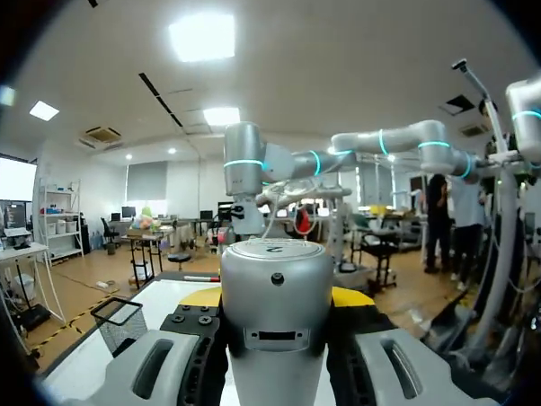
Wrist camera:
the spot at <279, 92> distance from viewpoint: 241.4 cm.
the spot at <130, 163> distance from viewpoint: 434.9 cm.
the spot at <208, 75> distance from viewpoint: 187.8 cm.
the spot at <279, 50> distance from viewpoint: 154.9 cm.
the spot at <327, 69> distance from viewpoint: 182.5 cm.
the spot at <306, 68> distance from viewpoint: 185.6 cm.
